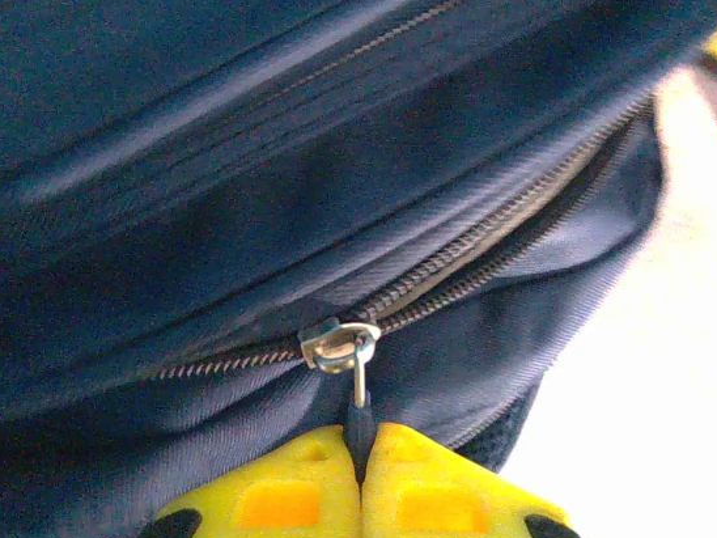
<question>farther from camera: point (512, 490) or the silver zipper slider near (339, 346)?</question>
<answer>silver zipper slider near (339, 346)</answer>
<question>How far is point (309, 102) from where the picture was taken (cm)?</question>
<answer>10.9</answer>
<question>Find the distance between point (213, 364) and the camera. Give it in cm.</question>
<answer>10.3</answer>
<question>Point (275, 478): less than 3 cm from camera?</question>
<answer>no</answer>
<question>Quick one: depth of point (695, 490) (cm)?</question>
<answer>27.4</answer>
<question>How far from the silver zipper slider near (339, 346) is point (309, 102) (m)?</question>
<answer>0.052</answer>
